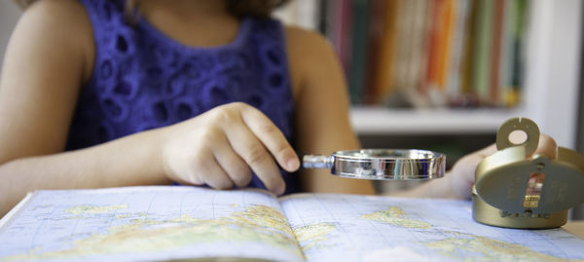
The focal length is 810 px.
From where the picture was taken, the magnifying glass is about 48 centimetres away.
